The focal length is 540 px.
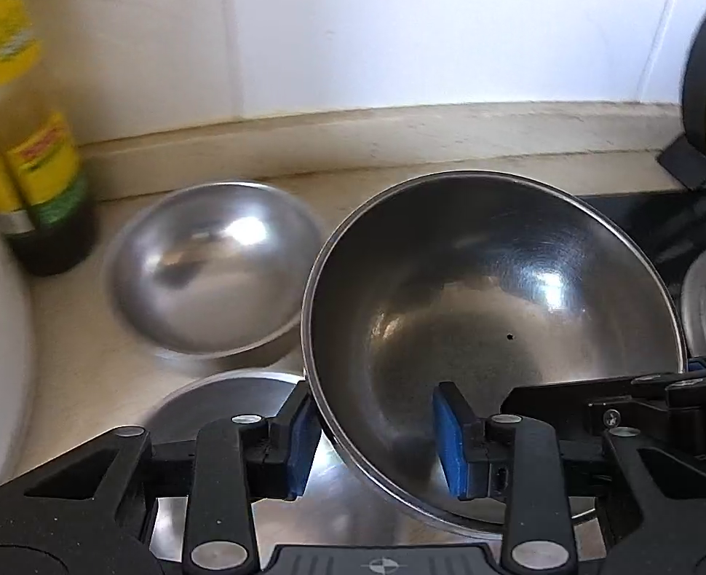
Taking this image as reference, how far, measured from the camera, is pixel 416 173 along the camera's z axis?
1.262 feet

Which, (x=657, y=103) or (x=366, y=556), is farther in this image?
(x=657, y=103)

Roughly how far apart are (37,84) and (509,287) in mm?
252

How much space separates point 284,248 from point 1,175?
0.543 ft

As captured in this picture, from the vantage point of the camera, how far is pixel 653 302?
14.9 centimetres

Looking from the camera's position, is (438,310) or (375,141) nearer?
(438,310)

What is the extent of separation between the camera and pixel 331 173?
38.3 centimetres

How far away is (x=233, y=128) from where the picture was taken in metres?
0.351

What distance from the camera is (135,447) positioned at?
8.8 centimetres

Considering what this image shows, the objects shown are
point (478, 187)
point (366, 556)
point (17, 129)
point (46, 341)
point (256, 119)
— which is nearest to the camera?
point (366, 556)

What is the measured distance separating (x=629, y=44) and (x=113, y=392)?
42.8 cm

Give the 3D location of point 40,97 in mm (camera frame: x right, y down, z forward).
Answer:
(-169, -99, 244)

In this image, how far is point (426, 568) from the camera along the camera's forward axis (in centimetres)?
6.0

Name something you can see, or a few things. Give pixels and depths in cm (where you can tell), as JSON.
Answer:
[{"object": "green-and-yellow labelled bottle", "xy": [14, 82], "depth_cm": 22.2}, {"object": "flat steel plate", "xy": [225, 403]}, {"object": "large steel bowl", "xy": [487, 315], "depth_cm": 16.7}, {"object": "smaller steel bowl", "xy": [214, 275], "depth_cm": 28.2}]

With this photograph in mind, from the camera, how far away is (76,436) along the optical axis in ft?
0.820

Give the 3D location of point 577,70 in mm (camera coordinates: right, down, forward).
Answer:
(170, -165, 366)

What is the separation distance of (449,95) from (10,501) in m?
0.367

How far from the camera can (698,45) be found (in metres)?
0.322
